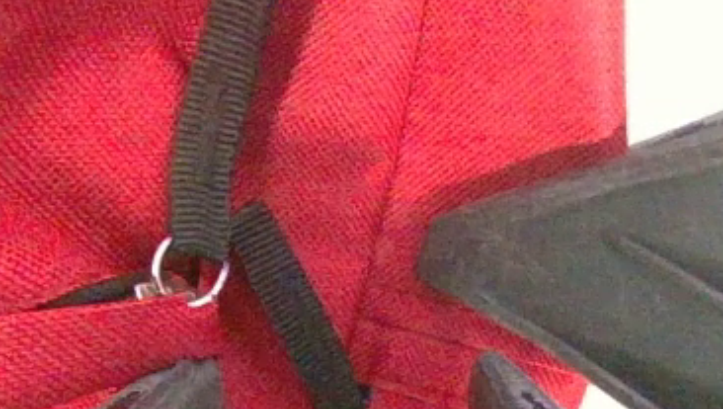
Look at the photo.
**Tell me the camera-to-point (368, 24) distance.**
Roughly 137 millimeters from the viewpoint.

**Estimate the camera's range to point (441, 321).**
Close to 154 millimeters.

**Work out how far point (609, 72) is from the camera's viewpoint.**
Roughly 140 millimeters from the viewpoint.

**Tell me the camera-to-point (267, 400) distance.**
The camera is 150 millimeters from point (267, 400).

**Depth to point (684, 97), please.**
Roughly 210 millimeters from the viewpoint.

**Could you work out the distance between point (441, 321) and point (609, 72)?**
My estimate is 52 millimeters.

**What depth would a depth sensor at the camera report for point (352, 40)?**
Its depth is about 137 millimeters.

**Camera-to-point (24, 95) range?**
The camera is 114 millimeters from point (24, 95).

